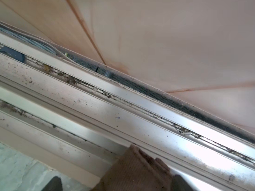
The distance from the fingertips to the grooved aluminium rail at (71,92) is 9.5 cm.
